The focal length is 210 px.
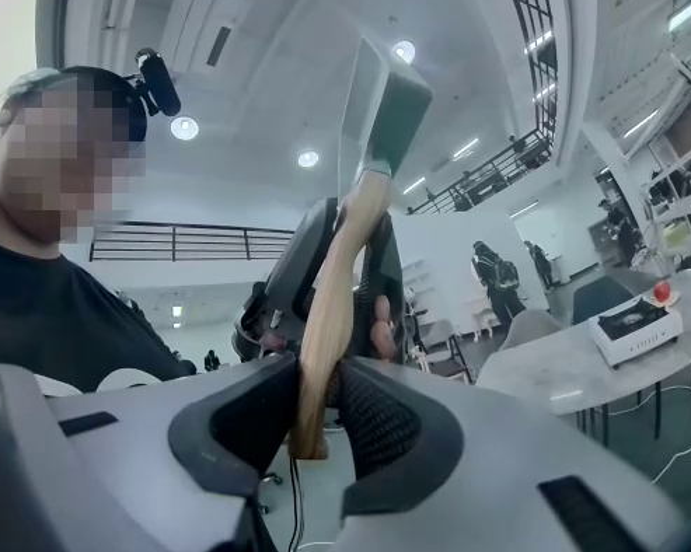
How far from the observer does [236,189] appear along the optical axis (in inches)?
175.76

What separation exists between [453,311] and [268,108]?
19.099 feet

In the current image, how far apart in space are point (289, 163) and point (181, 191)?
112.02 inches

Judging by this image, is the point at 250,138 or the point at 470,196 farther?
the point at 470,196

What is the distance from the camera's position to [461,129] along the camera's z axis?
226.97 inches

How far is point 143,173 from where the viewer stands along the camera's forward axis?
9.564 feet

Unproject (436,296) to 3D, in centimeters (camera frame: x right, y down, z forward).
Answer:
(191.7, 44.6, 437.8)

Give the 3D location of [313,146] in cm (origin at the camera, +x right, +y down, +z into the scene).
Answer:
(-79.0, -342.3, 491.6)

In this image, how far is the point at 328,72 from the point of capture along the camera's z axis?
131.43 inches

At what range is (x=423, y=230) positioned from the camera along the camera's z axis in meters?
4.526

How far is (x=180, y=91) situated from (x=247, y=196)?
2.789 metres

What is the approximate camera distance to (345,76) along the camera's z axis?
3.554 metres

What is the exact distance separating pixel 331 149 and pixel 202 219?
12.746 feet

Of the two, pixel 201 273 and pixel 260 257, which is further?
pixel 260 257

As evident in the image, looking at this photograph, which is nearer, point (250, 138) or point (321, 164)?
point (250, 138)

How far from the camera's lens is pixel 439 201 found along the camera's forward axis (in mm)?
5898

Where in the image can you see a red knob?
(662, 292)

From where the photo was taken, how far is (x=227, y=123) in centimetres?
338.6
